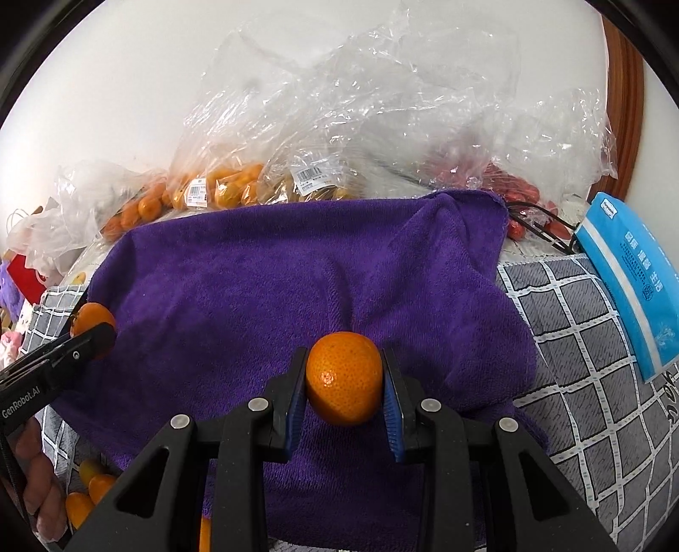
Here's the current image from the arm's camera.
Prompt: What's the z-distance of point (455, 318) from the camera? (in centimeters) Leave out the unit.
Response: 12.7

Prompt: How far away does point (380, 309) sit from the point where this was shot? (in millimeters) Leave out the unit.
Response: 156

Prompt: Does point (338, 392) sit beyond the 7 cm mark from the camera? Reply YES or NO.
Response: YES

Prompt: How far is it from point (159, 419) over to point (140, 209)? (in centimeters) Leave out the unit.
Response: 33.6

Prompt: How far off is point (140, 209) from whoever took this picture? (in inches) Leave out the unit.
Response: 11.7

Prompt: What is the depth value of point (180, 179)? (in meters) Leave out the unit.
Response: 0.289

